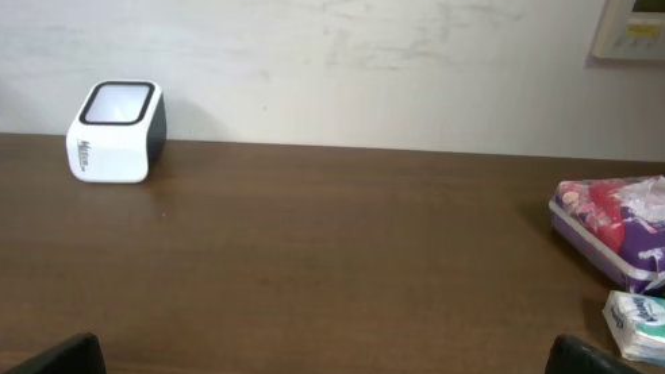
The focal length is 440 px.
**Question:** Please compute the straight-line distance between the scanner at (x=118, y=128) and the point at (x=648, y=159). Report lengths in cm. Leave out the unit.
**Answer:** 70.7

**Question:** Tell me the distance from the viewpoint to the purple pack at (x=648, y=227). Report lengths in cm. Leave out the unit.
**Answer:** 36.0

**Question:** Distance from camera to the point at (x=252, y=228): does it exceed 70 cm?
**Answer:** No.

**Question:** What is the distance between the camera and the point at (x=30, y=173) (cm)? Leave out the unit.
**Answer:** 51.6

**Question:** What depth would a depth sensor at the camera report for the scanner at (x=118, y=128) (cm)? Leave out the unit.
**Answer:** 48.5

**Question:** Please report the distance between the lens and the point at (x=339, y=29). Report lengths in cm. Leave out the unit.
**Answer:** 55.6

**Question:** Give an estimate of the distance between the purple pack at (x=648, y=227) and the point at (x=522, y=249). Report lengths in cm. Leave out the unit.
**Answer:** 10.3

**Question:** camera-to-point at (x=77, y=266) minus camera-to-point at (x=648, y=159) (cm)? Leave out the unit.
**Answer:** -26.5

